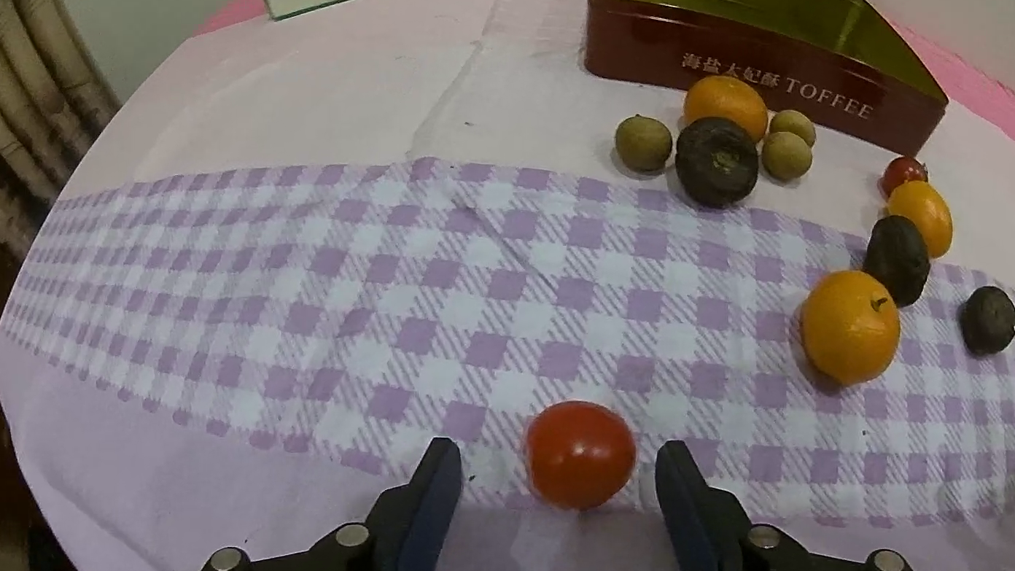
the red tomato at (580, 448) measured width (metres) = 0.030
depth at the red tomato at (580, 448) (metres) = 0.115
